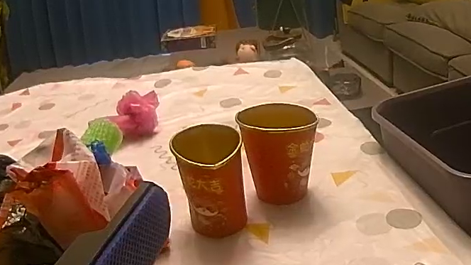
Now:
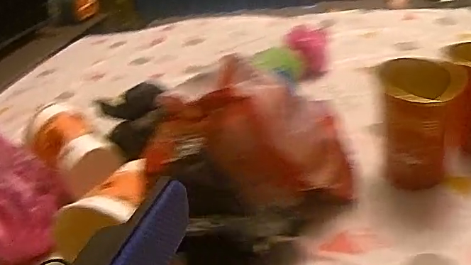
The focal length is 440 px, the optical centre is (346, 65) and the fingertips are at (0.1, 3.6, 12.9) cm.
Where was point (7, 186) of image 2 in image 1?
out of view
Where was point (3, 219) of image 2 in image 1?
out of view
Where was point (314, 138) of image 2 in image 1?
[121, 200]
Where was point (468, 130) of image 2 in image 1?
[263, 183]
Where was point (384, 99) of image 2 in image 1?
[181, 164]
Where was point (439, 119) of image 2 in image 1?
[220, 180]
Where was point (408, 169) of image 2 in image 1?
[207, 221]
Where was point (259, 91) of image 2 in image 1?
[76, 165]
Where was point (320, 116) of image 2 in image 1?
[127, 181]
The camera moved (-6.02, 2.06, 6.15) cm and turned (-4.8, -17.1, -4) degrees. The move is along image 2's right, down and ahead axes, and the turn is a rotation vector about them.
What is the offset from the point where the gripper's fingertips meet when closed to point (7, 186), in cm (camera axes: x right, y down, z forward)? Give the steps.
Same point in image 1: out of view, so can't triangulate
Estimated depth: about 23.4 cm
Right of the camera: about -24.1 cm
Down from the camera: about 8.6 cm
Offset = (right, down, depth) - fingertips = (-24.1, 8.6, 23.4) - (0.1, 3.6, 12.9) = (-24.2, 5.0, 10.5) cm
Between the fingers? no
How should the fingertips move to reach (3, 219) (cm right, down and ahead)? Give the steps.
Same point in image 1: out of view, so can't triangulate
Estimated depth: about 22.1 cm
Right of the camera: about -23.8 cm
Down from the camera: about 10.7 cm
Offset = (right, down, depth) - fingertips = (-23.8, 10.7, 22.1) - (0.1, 3.6, 12.9) = (-23.9, 7.1, 9.2) cm
Between the fingers? no
